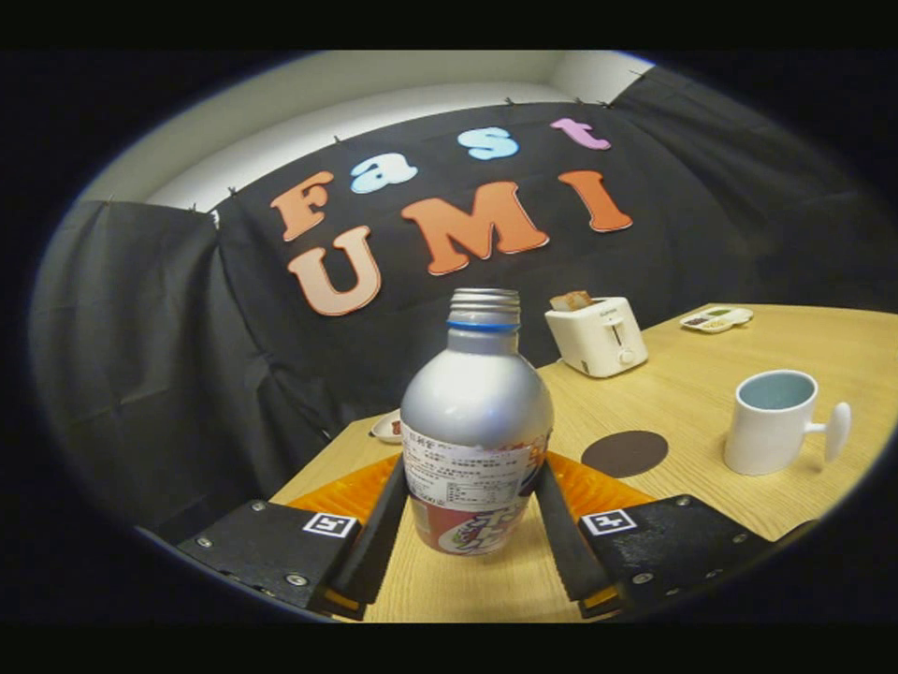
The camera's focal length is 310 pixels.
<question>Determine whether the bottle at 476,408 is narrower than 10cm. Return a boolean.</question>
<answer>true</answer>
